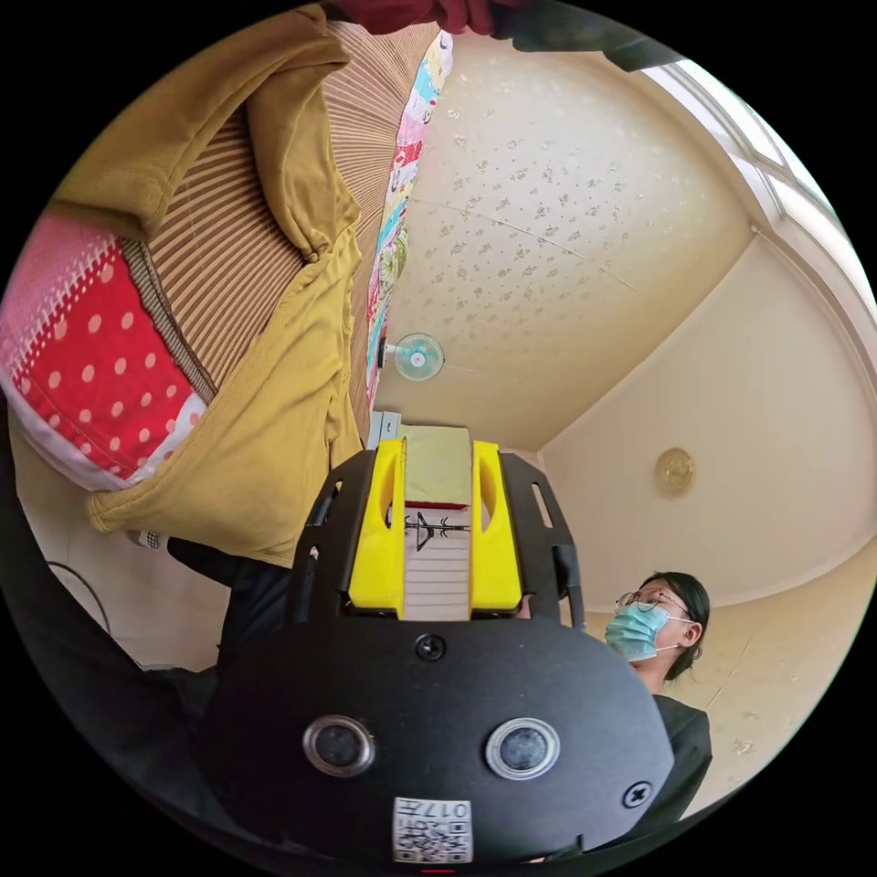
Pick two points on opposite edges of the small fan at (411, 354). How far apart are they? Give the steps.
True size ≈ 52.7 cm
Endpoints: (408, 379), (415, 333)
Apparent size = √((415 − 408)² + (379 − 333)²) = 47 px
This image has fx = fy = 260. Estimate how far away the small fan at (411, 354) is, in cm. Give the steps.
Distance = focal length × true size ÷ apparent size = 260 × 52.7 ÷ 47 = 291.5 cm
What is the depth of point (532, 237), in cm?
190.7
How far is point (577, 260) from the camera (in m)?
2.050
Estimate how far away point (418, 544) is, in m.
4.034
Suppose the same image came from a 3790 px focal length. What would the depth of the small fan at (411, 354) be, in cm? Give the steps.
Distance = focal length × true size ÷ apparent size = 3790 × 52.7 ÷ 47 = 4249.6 cm
